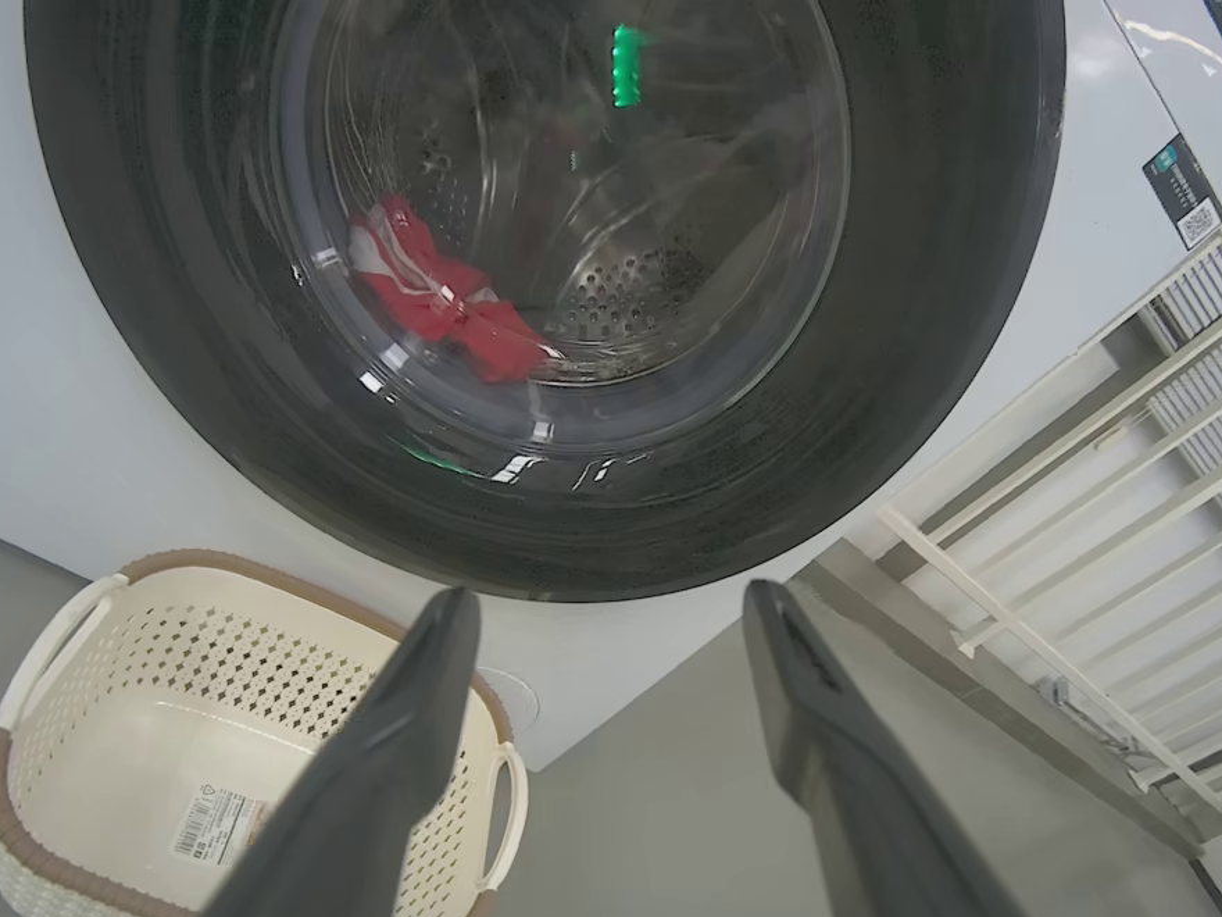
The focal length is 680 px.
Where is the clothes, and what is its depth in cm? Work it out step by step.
Location: (438, 299)
Edge pixels: (359, 221), (523, 379)
Span in pixels = sqrt((523 - 359)^2 + (379 - 221)^2) = 228 px
True span ≈ 14.3 cm
Distance = focal length * true span / span in pixels = 680 * 14.3 / 228 = 42.6 cm
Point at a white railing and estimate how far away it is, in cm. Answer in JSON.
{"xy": [1133, 530], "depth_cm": 166.3}
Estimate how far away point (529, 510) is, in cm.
43.3
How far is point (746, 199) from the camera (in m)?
0.38
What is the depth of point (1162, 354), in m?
1.46
